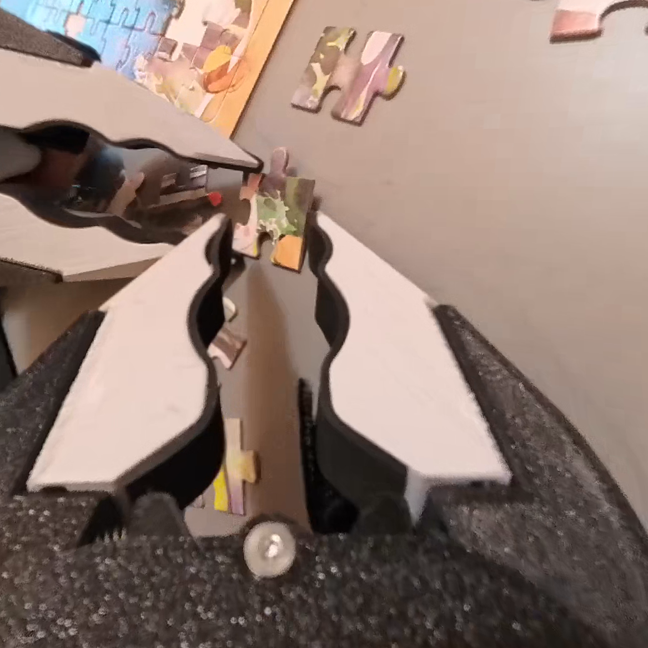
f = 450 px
### If I'm looking through this camera, how far away is pixel (507, 171), in m?
0.122 meters

### I'd like to know the distance between pixel (211, 30) and pixel (122, 119). [m]
0.090 meters

### How much distance separates the camera from pixel (122, 119), in m?
0.136 meters

### Looking at this photo, what's the depth of pixel (204, 531), in m?
0.172 meters

### How much distance separates the camera from pixel (211, 30), in m?
0.190 meters

### How much is the distance from pixel (507, 171) to pixel (596, 144), in m?
0.020 meters

### How far is pixel (204, 531) away from pixel (175, 461), in m?
0.118 meters

